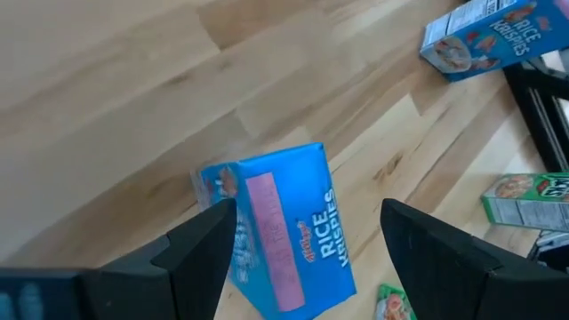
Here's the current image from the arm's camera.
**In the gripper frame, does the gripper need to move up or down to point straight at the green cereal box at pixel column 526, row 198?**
down

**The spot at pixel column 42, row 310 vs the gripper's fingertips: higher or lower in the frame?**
Lower.

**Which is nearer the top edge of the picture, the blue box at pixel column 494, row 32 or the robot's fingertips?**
The blue box at pixel column 494, row 32.

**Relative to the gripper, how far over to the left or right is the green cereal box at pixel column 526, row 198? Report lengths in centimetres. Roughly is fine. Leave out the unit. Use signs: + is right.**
28

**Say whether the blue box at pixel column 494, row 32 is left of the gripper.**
No.

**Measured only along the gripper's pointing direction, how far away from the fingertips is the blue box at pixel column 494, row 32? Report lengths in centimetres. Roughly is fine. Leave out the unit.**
22

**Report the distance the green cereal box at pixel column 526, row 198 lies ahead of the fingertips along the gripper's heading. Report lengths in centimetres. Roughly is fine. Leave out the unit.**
21

